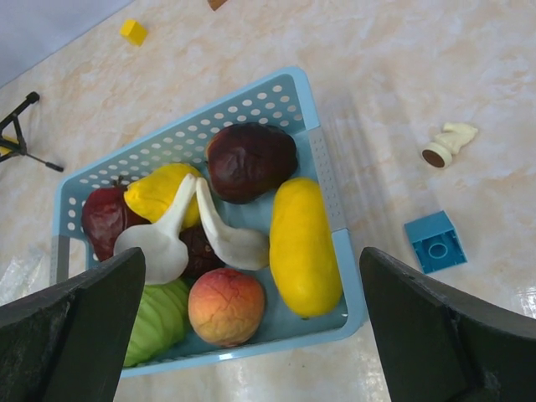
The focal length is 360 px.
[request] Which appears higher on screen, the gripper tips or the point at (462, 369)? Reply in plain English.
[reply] The gripper tips are higher in the image.
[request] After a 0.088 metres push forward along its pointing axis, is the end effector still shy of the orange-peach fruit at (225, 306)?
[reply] no
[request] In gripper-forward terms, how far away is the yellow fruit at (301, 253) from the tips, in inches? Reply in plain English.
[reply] Looking down the gripper's axis, the fingertips are behind the yellow fruit at (301, 253) by 2.6 inches.
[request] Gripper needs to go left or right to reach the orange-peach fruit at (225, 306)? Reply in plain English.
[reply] To reach the orange-peach fruit at (225, 306), the hand has to go left.
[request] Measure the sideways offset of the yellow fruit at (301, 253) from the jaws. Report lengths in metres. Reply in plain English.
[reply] The TCP must translate sideways to align with the yellow fruit at (301, 253), by 0.034 metres right.
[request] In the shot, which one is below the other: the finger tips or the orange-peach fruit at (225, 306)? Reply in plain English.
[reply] The orange-peach fruit at (225, 306) appears below the finger tips in the shot.
